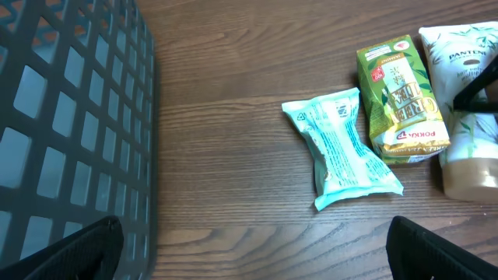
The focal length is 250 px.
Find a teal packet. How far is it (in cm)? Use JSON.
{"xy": [353, 175], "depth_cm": 23.7}
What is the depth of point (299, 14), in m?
0.379
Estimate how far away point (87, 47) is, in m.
0.180
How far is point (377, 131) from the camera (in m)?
0.258
